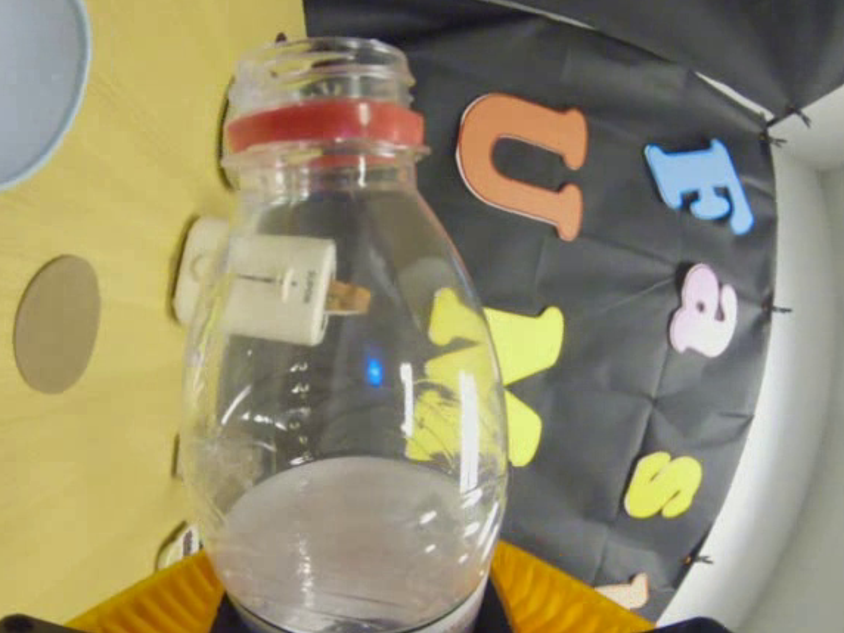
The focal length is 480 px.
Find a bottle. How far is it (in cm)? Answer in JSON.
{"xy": [343, 388], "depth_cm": 7.4}
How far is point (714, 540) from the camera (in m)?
1.150
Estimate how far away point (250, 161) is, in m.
0.078
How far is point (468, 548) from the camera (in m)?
0.083
